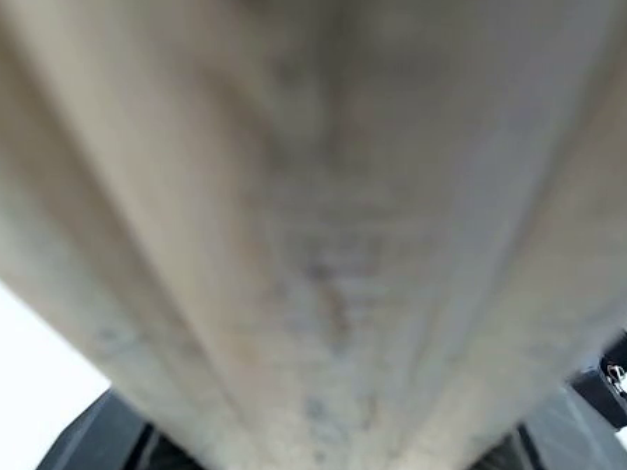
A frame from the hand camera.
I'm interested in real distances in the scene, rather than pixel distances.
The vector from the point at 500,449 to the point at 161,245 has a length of 5.4 cm.
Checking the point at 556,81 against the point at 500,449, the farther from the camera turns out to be the point at 500,449.
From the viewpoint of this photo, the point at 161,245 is 4.2 cm away.
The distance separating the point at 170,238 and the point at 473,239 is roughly 2.9 cm.
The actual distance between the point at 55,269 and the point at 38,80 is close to 1.7 cm.
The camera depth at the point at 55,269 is 4.4 cm.
